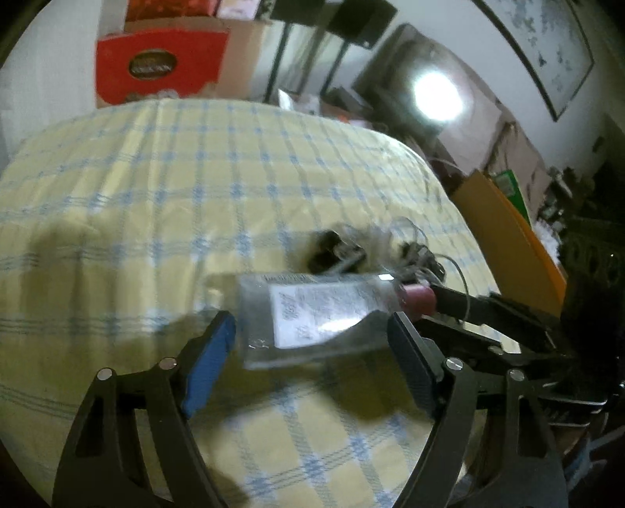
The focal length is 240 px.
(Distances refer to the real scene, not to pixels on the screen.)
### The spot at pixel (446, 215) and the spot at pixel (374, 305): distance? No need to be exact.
0.22 metres

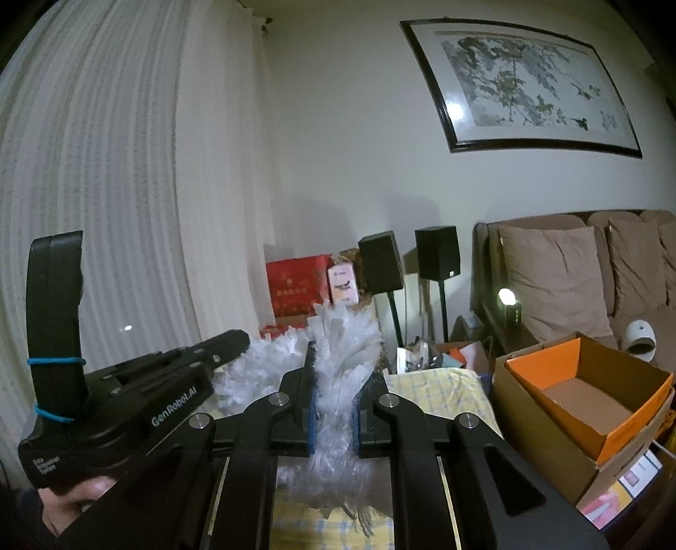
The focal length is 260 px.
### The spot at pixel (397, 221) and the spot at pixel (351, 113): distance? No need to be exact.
0.63 metres

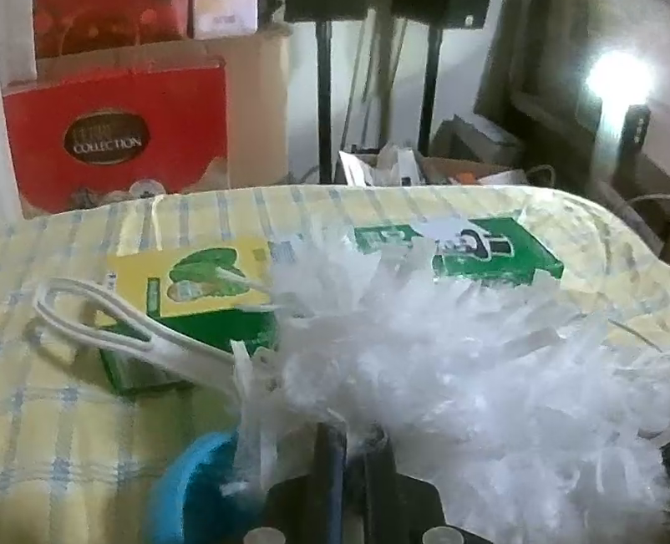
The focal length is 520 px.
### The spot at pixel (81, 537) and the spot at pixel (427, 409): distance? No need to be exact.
0.14 metres

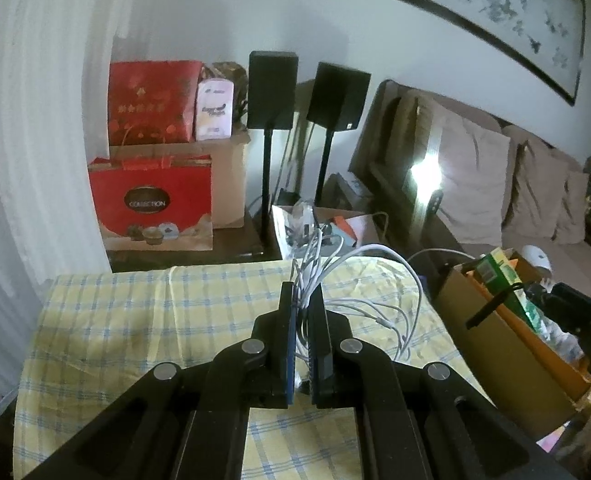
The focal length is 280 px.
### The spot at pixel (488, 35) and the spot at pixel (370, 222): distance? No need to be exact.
1.17 metres

